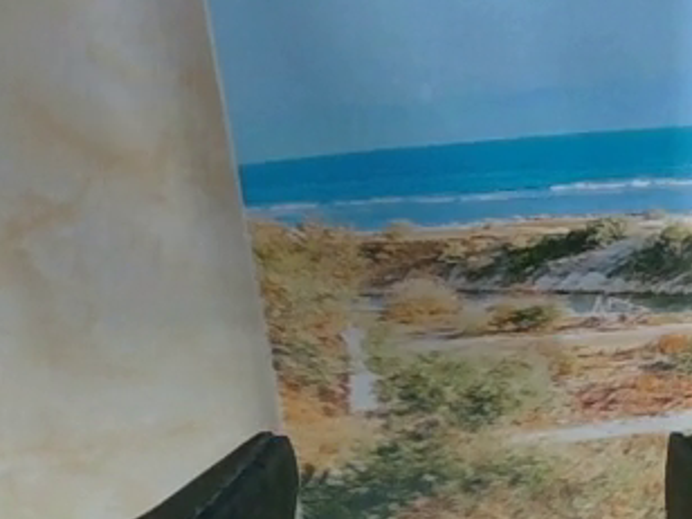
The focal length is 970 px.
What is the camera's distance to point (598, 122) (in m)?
0.155

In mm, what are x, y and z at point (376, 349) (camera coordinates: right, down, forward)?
(6, 16, 174)

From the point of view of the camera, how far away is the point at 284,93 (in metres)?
0.157

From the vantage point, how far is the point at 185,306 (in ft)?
0.570

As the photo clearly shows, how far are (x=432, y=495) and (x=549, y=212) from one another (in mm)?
62

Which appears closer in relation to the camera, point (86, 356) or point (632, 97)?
point (632, 97)

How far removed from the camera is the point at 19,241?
0.171 metres

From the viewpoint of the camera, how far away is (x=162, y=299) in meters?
0.173

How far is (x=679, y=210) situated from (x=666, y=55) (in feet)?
0.086

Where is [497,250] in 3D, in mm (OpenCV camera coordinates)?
(26, -1, 165)

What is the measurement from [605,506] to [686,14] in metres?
0.094

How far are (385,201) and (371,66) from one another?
0.022 m

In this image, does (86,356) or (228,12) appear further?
(86,356)

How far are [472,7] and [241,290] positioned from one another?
62 mm

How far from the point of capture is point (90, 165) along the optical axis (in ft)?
0.540

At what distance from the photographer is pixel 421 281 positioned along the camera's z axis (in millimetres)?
168

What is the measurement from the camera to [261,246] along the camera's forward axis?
168mm

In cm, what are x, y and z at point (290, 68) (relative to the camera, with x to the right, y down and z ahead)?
(-0.8, -2.9, 15.5)

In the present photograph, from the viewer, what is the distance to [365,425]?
181 mm

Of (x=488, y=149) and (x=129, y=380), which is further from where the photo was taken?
(x=129, y=380)

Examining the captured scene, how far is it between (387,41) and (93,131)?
49mm
